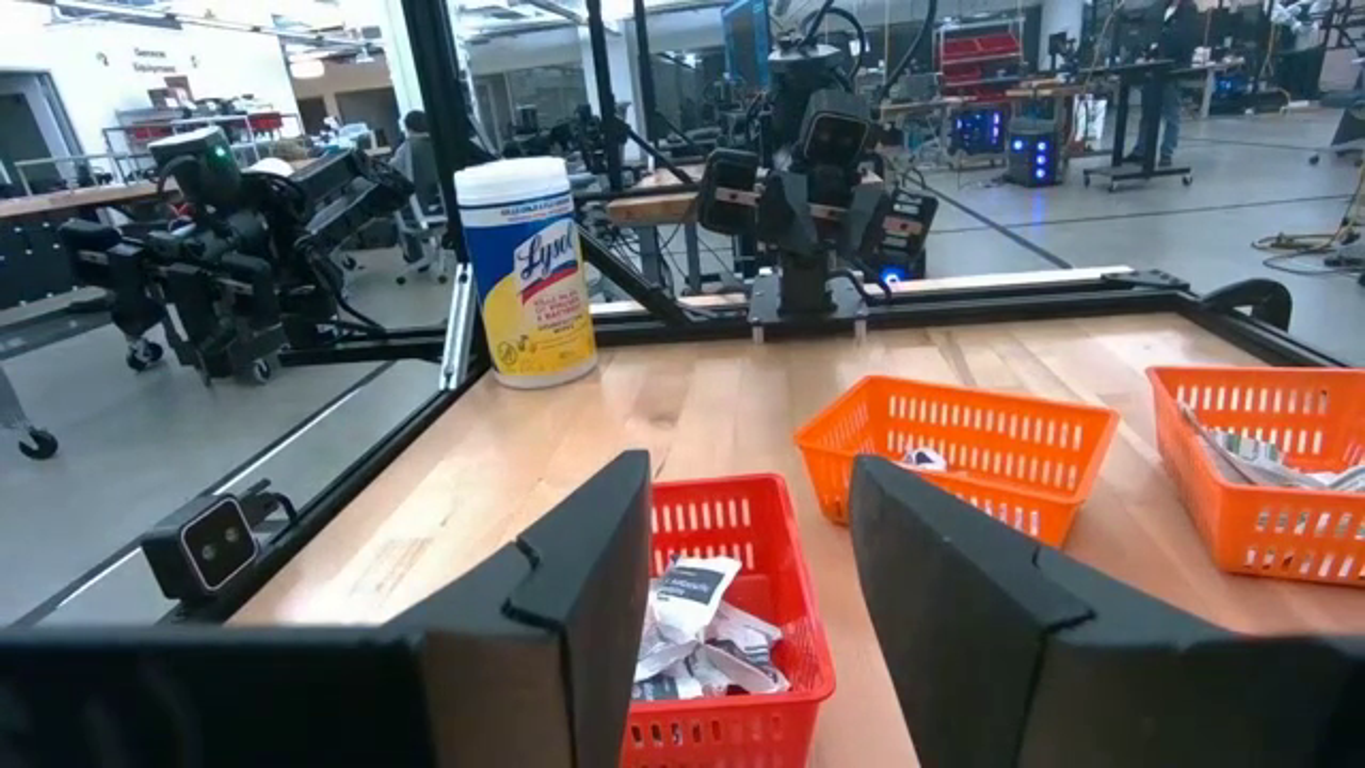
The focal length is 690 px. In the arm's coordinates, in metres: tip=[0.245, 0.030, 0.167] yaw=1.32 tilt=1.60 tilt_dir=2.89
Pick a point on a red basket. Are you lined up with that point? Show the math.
Red basket: at (721, 515)
Going straight down, the gripper lands: below the picture
Error right in the picture ≈ -0.004 m
Error up in the picture ≈ 0.236 m
Picture right, in the arm's axes = (cos(yaw), sin(yaw)) = (cos(1.32), sin(1.32)) = (0.248, 0.969)
Picture up, in the arm's axes = (-sin(yaw), cos(yaw)) = (-0.969, 0.248)
Move = error right × picture right + error up × picture up = -0.004 × (0.248, 0.969) + 0.236 × (-0.969, 0.248) = (-0.230, 0.055) m
Goal = tip + move = (0.245, 0.030) + (-0.230, 0.055) = (0.015, 0.085) m
Distance to move = √((-0.230)² + 0.055²) = 0.236 m
Lined up (within 0.02 m)? 0.236 ≥ 0.02, so no
